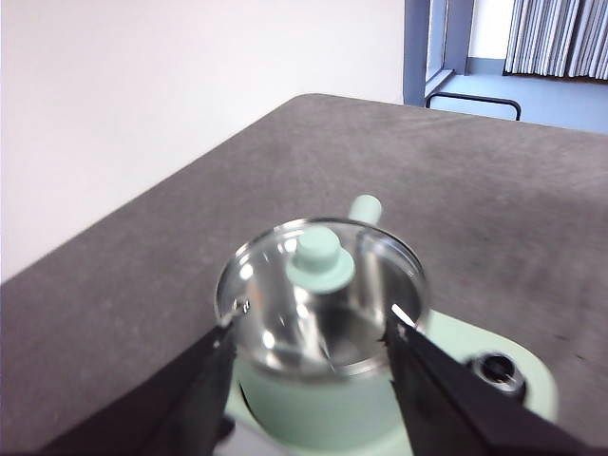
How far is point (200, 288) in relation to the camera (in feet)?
1.76

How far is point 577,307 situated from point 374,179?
0.34m

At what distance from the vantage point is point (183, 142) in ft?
2.57

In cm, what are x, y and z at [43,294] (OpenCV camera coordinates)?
(-34.1, 8.5, 55.2)

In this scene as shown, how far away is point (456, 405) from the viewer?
7.7cm

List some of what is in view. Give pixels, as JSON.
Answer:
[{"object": "lid", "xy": [318, 296]}]

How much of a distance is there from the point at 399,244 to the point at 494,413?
278 millimetres

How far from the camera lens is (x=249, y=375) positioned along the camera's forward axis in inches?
11.40

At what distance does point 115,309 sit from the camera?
521 millimetres

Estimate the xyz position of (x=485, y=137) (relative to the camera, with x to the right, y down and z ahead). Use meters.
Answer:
(0.317, -0.166, 0.787)

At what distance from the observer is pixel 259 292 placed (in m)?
0.34

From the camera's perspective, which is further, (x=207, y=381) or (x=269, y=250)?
(x=269, y=250)

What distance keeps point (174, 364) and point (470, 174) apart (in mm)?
671

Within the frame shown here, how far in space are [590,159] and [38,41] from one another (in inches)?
32.02

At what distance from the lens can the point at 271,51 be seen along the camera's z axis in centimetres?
92.4

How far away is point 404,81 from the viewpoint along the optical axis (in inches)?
63.28

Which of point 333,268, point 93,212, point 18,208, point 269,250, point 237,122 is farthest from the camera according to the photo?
point 237,122

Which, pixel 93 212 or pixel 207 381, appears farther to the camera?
pixel 93 212
